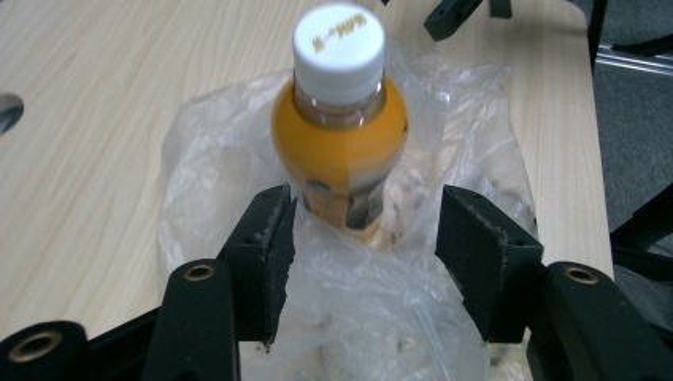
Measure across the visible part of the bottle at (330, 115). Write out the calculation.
True size: about 5.4 cm
Endpoints: (277, 101), (406, 135)
Apparent size = sqrt((406 - 277)^2 + (135 - 101)^2) = 133 px
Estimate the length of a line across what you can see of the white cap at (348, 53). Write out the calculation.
True size: about 2.8 cm
Endpoints: (294, 53), (383, 53)
Apparent size = 383 - 294 = 89 px
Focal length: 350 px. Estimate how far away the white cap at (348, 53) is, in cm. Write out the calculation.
Depth = focal length * true size / apparent size = 350 * 2.8 / 89 = 11.0 cm
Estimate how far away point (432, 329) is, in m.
0.196
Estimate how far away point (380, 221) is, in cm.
23.7
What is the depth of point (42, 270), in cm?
24.7
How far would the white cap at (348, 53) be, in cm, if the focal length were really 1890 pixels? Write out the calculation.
Depth = focal length * true size / apparent size = 1890 * 2.8 / 89 = 59.5 cm
